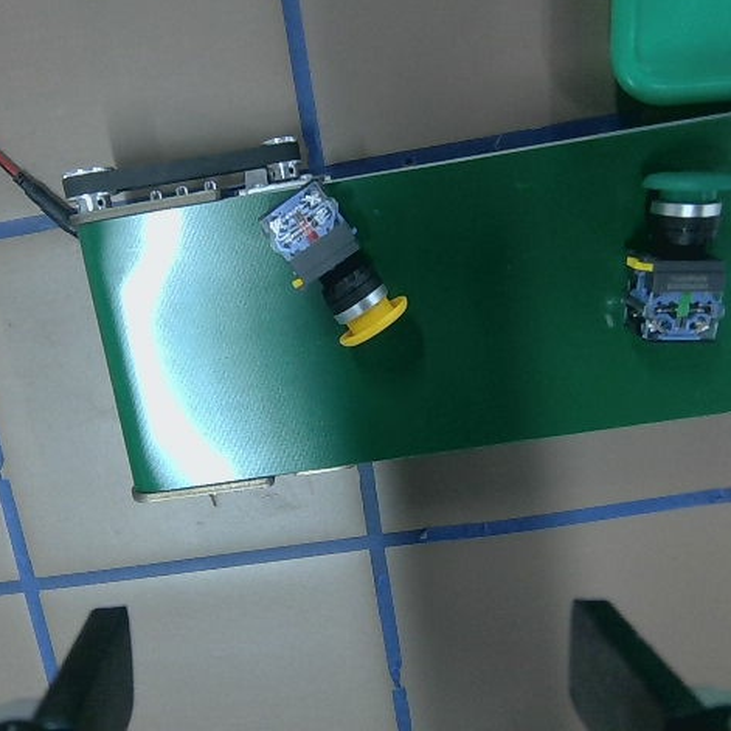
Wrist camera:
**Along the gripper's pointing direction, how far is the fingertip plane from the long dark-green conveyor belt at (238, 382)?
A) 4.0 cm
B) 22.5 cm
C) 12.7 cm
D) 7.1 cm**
B

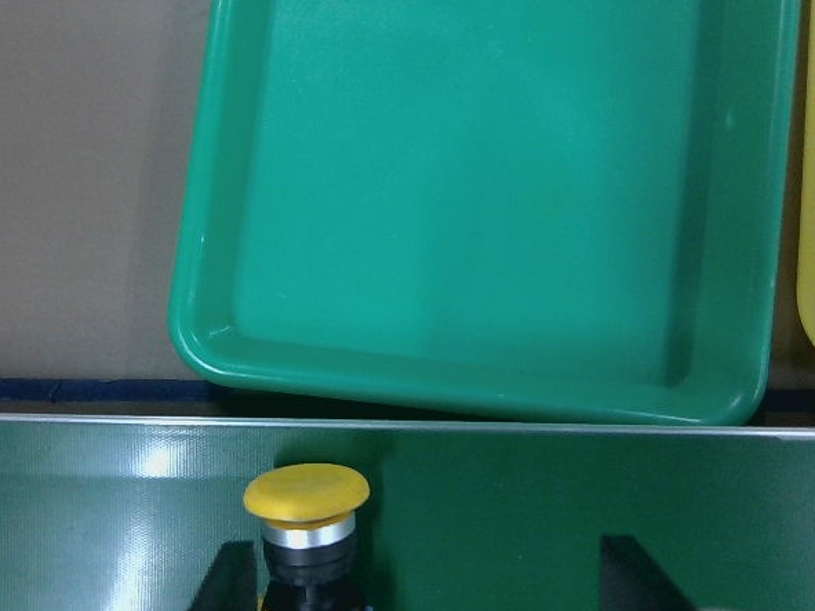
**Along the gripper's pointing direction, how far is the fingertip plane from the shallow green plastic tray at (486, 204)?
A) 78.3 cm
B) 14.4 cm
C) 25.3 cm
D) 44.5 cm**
B

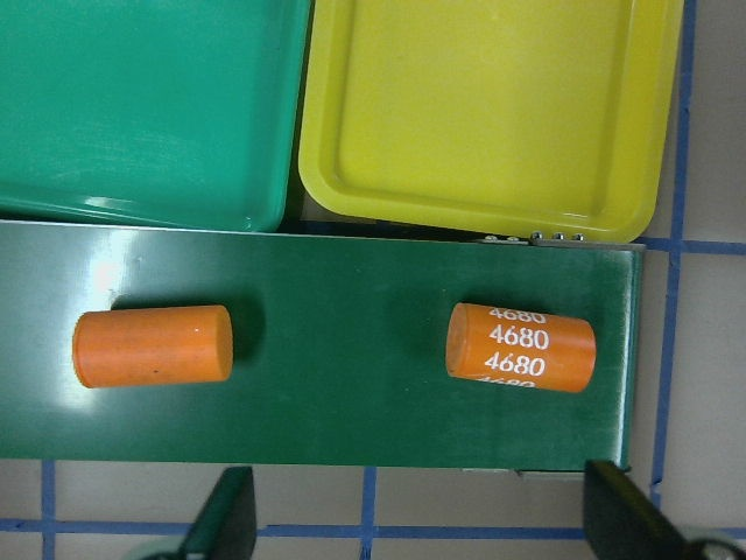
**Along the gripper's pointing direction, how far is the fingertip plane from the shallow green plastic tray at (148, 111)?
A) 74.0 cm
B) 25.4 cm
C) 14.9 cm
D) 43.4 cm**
B

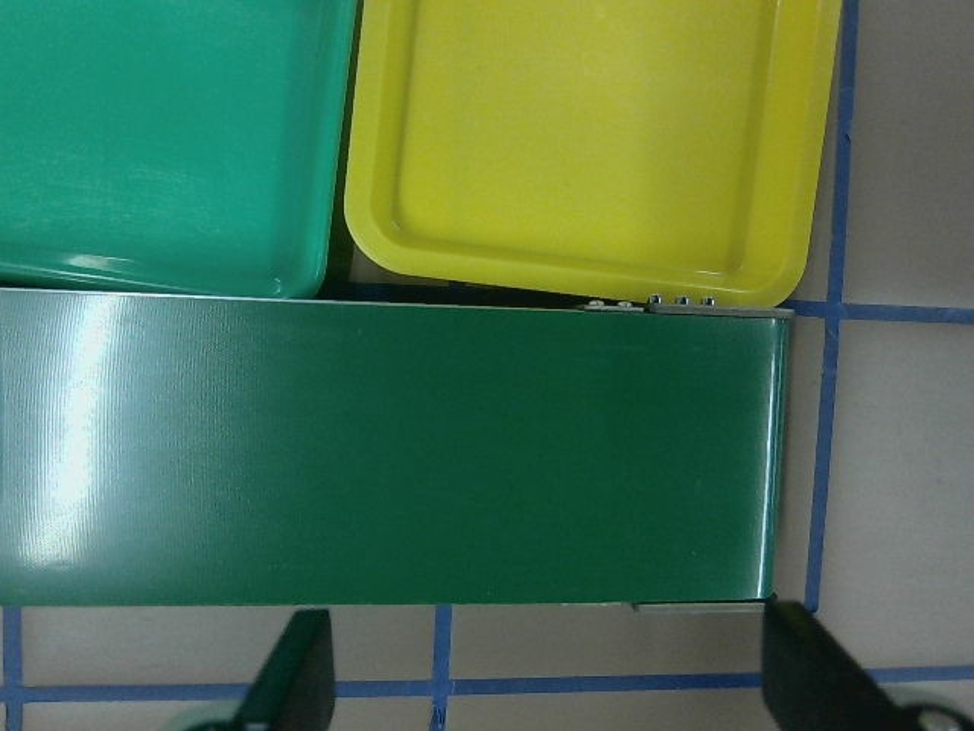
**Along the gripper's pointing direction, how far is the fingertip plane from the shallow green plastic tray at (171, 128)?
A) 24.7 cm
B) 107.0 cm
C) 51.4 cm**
A

